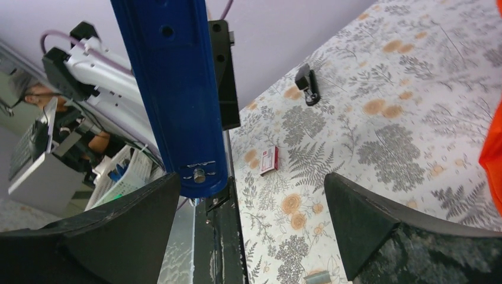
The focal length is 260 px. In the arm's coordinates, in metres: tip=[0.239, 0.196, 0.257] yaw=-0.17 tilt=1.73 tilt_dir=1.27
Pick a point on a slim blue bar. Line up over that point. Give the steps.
Slim blue bar: at (163, 25)
Spot straight below the gripper: (252, 176)
Offset right in the image ≈ 0.022 m, ignoring height (the point only appears left of the landing spot because of the viewpoint)
Offset up in the image ≈ 0.002 m
Image right, in the arm's axes = (cos(yaw), sin(yaw)) = (cos(-0.17), sin(-0.17)) = (0.986, -0.169)
Image up, in the arm's axes = (-sin(yaw), cos(yaw)) = (0.169, 0.986)
Move = offset right · image right + offset up · image up = 0.022 · (0.986, -0.169) + 0.002 · (0.169, 0.986) = (0.022, -0.002) m
Target = tip + move = (0.239, 0.196) + (0.022, -0.002) = (0.261, 0.194) m
Length of the move = √(0.022² + (-0.002)²) = 0.022 m
Lined up to begin with (within 0.02 m)? 0.022 ≥ 0.02, so no
